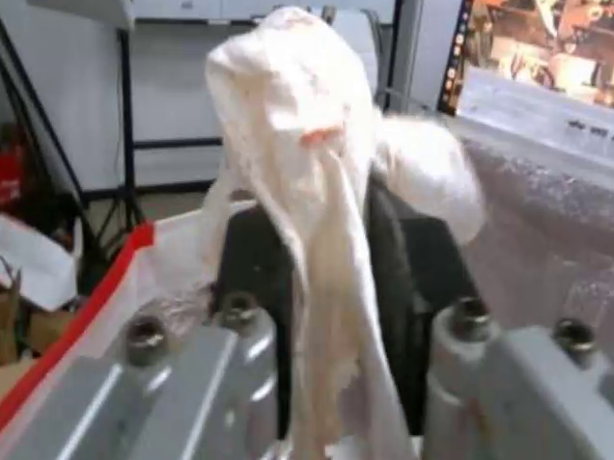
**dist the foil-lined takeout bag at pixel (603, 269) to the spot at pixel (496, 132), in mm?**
It comes to 83 mm.

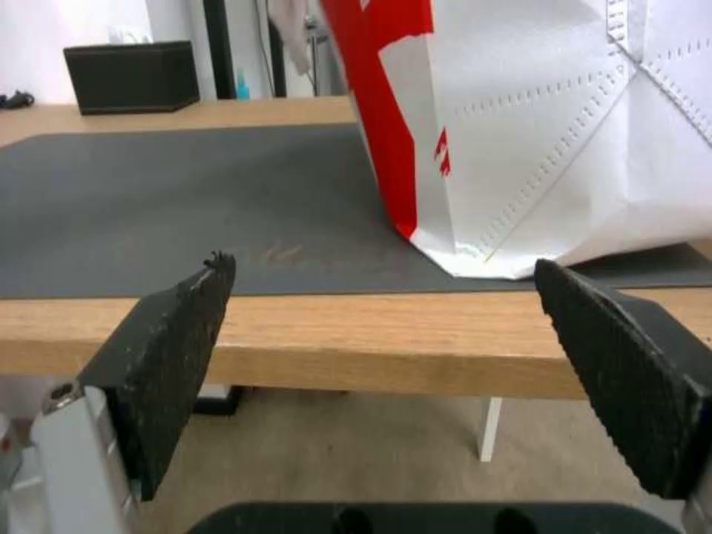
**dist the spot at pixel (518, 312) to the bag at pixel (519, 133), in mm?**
It comes to 88 mm.

